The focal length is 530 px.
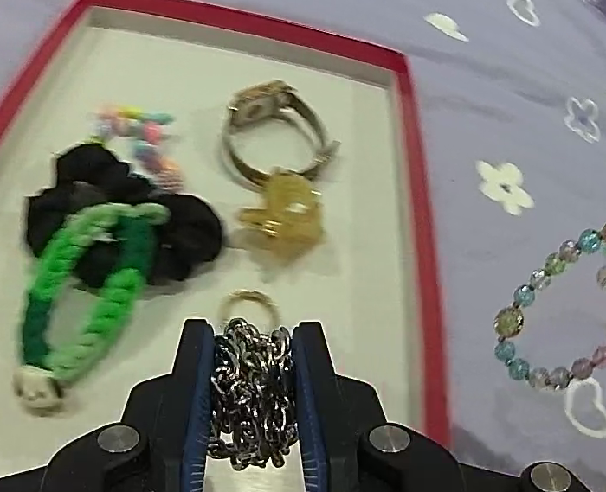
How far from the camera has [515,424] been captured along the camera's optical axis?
0.23m

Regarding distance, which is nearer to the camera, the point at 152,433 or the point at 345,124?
the point at 152,433

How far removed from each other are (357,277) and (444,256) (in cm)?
5.7

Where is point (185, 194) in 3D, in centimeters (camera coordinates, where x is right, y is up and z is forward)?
(-5.2, 2.2, 23.2)

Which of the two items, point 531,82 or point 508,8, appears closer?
point 531,82

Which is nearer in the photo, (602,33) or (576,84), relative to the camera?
(576,84)

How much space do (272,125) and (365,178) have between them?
0.06 meters

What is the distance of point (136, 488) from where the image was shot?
0.245 ft

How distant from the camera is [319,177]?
0.28 m

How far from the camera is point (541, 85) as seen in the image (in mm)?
395

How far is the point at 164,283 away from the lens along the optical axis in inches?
8.78

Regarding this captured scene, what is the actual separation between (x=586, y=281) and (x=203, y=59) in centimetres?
28.1

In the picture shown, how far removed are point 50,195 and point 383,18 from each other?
0.28 metres

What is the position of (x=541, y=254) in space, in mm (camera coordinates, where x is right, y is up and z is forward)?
(147, -7, 305)

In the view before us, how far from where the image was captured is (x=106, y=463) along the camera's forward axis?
74mm

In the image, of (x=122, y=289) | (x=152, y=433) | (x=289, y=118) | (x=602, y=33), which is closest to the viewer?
(x=152, y=433)

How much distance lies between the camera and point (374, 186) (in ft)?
0.95

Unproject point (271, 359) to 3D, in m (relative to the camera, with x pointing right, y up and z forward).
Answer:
(-0.007, -0.026, 0.118)

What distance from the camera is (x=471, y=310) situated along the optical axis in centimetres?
26.5

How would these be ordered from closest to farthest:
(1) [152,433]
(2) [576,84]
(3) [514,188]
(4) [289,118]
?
(1) [152,433]
(4) [289,118]
(3) [514,188]
(2) [576,84]

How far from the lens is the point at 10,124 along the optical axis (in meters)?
0.23

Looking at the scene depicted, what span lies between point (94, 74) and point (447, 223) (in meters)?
0.22
